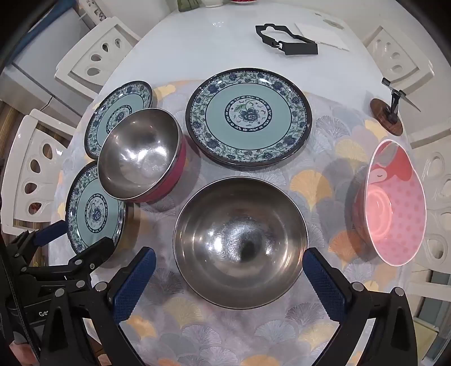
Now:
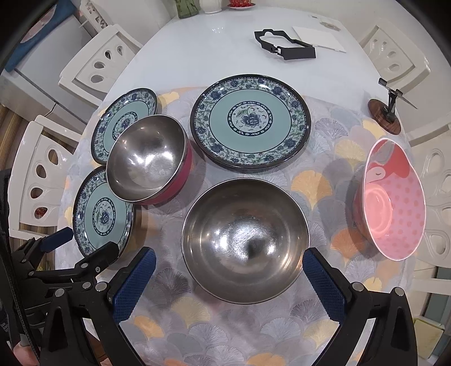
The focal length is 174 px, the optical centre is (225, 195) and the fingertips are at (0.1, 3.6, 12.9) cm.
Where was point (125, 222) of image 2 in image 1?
[117, 220]
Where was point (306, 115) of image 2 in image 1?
[307, 112]
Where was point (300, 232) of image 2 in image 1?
[298, 234]
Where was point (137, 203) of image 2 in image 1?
[128, 200]
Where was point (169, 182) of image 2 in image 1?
[162, 178]
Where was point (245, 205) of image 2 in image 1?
[241, 204]
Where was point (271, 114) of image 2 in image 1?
[270, 109]
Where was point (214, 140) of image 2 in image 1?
[210, 135]
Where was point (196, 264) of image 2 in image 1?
[189, 267]
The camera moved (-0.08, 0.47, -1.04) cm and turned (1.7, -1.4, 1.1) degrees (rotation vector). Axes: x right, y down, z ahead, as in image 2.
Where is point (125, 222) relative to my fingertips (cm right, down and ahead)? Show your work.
Same point in image 1: (117, 220)
Lens distortion: too large to triangulate
Depth by eye ≈ 24.1 cm
Right of the camera ≈ -15.8 cm
Down from the camera ≈ 4.3 cm
Offset = (right, down, depth) - fingertips = (-15.8, 4.3, 24.1) - (0.1, 3.6, 12.9) = (-15.9, 0.7, 11.2) cm
If I closed now, would that point be between the fingertips? no
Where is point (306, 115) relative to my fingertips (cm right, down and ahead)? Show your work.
Same point in image 1: (307, 112)
Lens distortion: too large to triangulate
Depth by eye ≈ 22.1 cm
Right of the camera ≈ 12.3 cm
Down from the camera ≈ -12.2 cm
Offset = (right, down, depth) - fingertips = (12.3, -12.2, 22.1) - (0.1, 3.6, 12.9) = (12.2, -15.8, 9.2) cm
If I closed now, would that point be between the fingertips? no
